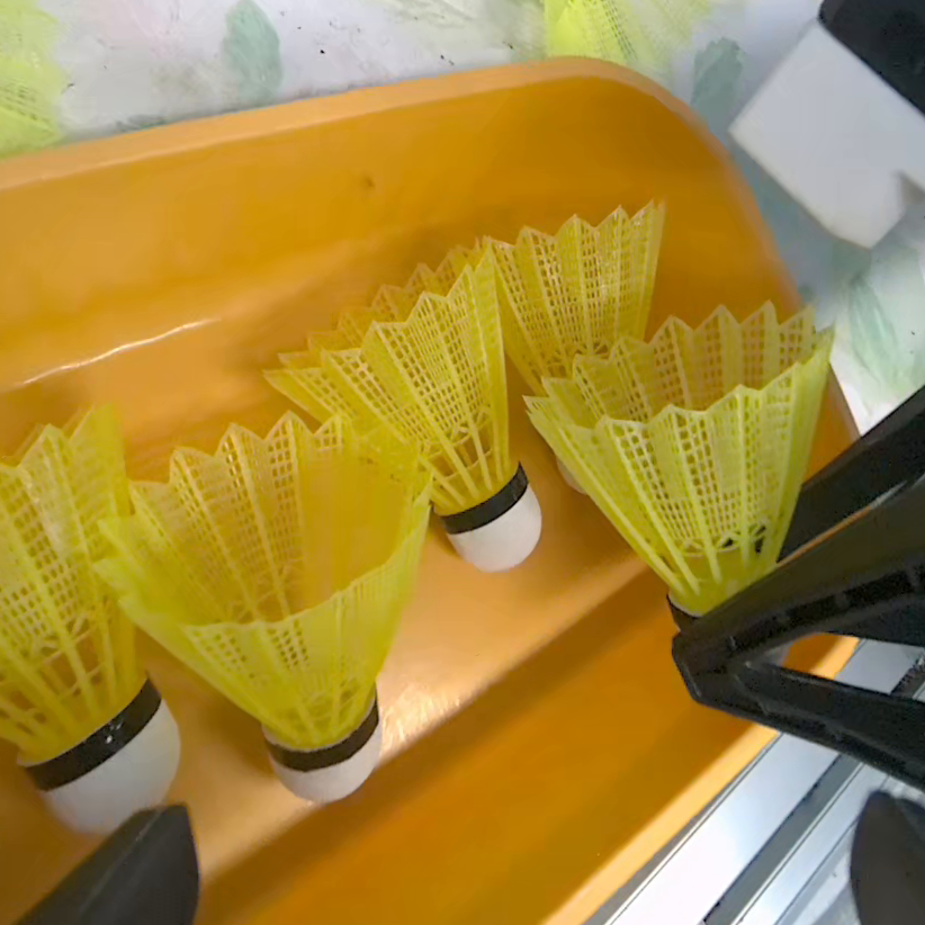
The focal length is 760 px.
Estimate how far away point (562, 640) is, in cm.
22.9
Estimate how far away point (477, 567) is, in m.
0.222
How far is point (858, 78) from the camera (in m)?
0.109
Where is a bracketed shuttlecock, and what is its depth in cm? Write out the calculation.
Position in the image: (684, 420)
Opposite edges: (608, 516), (829, 344)
Size in pixels = sqrt((829 - 608)^2 + (516 - 344)^2) = 280 px
True size: about 5.9 cm
Distance from the camera = focal length * true size / size in pixels = 760 * 5.9 / 280 = 16.0 cm
